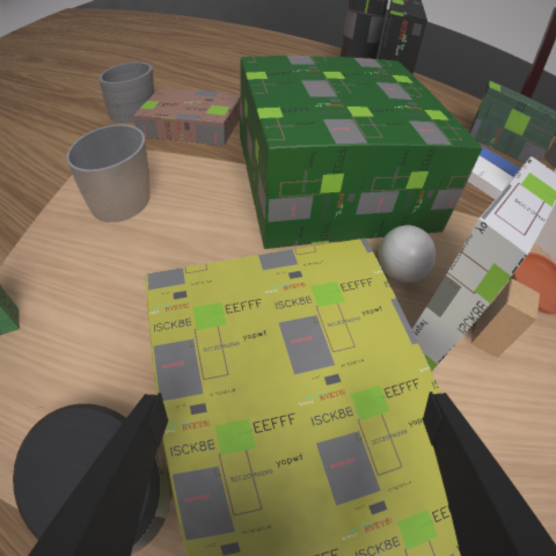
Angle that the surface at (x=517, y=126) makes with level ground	90 degrees
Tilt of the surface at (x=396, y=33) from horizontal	90 degrees
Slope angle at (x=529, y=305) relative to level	0 degrees
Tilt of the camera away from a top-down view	37 degrees
